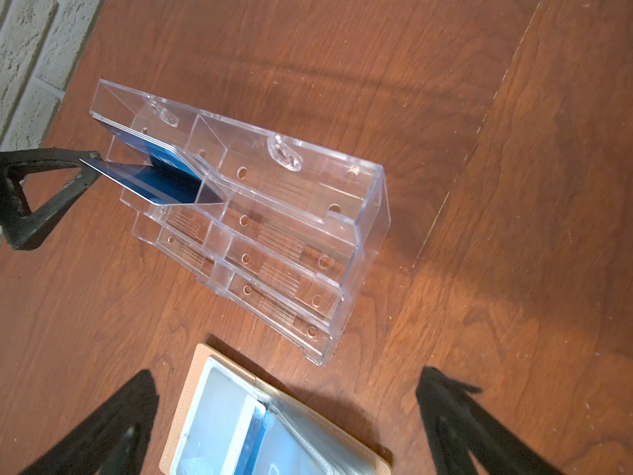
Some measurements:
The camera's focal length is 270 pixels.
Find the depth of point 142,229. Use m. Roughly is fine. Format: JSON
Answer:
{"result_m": 0.27}
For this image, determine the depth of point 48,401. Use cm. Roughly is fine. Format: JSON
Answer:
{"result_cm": 27}
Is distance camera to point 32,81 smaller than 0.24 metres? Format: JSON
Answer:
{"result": false}
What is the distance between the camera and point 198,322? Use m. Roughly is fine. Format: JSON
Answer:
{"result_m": 0.23}
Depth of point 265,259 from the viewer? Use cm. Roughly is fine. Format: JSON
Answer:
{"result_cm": 22}
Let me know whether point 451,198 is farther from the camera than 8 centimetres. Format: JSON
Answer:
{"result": true}
